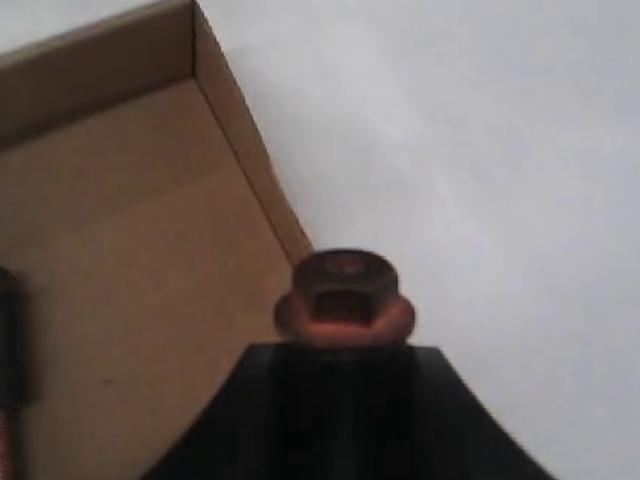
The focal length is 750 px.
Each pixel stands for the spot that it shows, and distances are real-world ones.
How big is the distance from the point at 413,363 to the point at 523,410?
195 mm

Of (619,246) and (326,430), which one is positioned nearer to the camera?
(326,430)

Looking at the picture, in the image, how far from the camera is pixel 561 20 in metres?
0.34

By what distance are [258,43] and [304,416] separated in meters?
0.23

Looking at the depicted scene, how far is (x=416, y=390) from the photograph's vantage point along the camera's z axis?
10.0 centimetres

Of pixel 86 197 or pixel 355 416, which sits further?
pixel 86 197

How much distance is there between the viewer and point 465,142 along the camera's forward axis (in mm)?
311

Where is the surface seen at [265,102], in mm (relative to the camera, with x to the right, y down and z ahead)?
(-22, -55, 297)

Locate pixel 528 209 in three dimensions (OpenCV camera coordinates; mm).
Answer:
(86, -13, 309)

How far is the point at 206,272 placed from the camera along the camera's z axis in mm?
274

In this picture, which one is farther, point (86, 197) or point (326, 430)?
point (86, 197)

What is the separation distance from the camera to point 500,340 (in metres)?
0.29

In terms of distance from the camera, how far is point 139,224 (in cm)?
27.3

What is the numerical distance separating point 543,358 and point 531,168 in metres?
0.08

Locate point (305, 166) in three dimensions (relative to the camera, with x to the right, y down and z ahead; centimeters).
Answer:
(-0.6, -2.9, 29.3)

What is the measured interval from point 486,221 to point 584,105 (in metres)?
0.08

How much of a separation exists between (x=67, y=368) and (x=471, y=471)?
0.20 meters

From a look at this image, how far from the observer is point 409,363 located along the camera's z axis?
10.6 centimetres

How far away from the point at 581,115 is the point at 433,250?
9.7cm

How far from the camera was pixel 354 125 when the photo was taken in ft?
0.99

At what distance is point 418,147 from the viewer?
30.6cm
